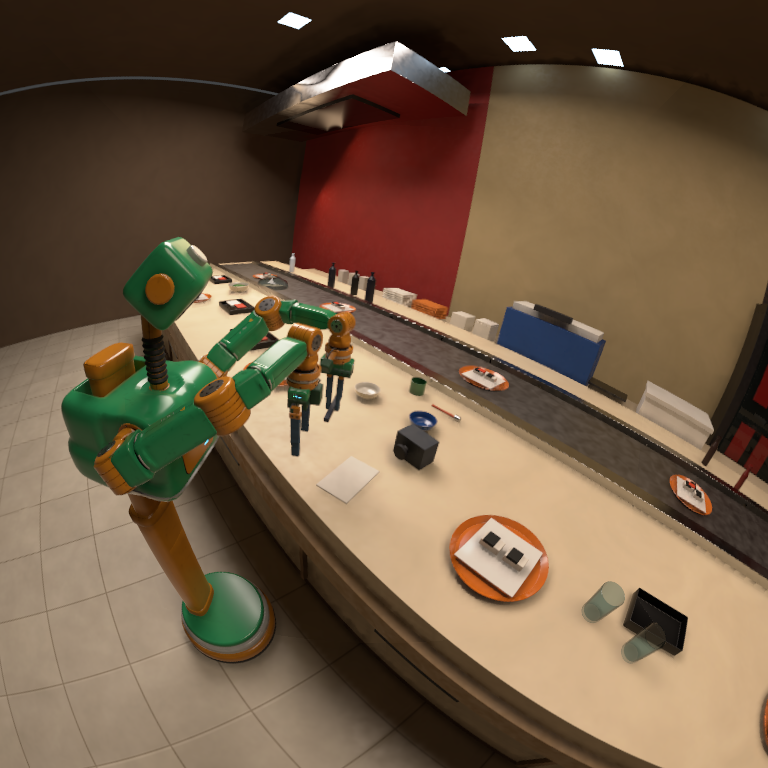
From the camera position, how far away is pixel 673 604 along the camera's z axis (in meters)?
0.501

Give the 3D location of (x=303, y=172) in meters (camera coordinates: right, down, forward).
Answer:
(-1.355, -3.559, 4.648)

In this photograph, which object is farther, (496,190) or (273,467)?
(496,190)

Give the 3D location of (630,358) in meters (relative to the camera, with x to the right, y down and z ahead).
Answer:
(2.002, -0.207, 2.153)

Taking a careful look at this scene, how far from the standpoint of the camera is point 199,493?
5.616ft

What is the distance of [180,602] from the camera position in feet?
3.573

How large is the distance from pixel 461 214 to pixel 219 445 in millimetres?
2988

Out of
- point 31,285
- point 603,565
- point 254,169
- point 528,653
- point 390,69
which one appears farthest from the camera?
point 254,169

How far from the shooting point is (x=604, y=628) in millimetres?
485

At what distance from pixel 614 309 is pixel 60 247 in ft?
21.738

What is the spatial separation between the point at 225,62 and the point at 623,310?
205.44 inches

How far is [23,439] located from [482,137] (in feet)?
16.340

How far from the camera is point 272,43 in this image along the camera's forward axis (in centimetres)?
207.7

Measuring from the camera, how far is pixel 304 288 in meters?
2.786

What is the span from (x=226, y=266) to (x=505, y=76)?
375.4cm

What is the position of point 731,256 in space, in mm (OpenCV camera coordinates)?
(2565, -941, 1313)

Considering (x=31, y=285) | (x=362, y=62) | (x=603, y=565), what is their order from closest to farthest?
(x=603, y=565), (x=362, y=62), (x=31, y=285)

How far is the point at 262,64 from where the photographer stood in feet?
8.436

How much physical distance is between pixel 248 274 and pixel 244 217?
2500 millimetres

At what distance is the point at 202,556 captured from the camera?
1352 millimetres

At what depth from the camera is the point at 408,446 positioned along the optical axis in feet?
3.106

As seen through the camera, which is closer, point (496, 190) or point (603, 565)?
point (603, 565)

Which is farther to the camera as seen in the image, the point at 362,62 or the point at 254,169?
the point at 254,169
